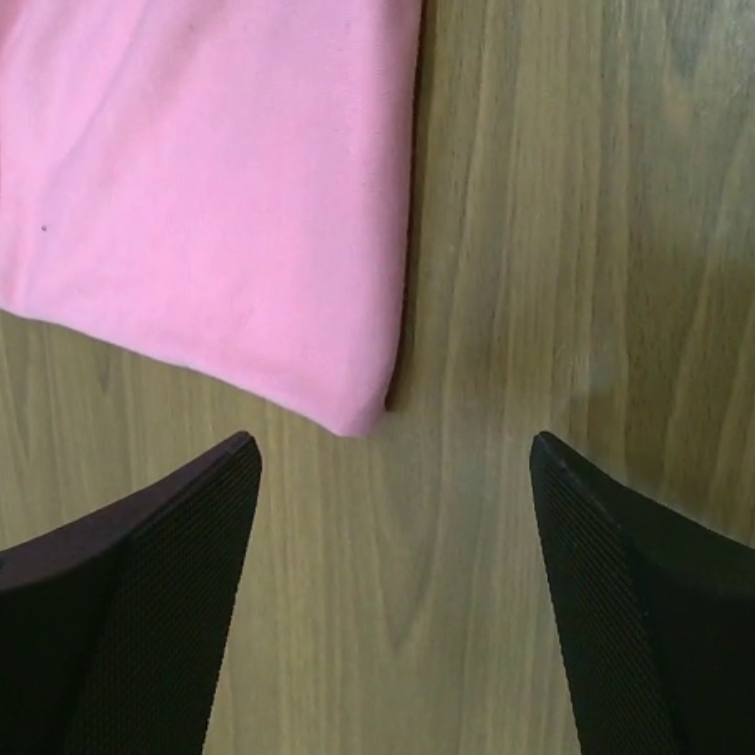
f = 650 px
- Determine how far the end effector tips are from the pink cloth at (146, 153).
- Around 12.0 centimeters.
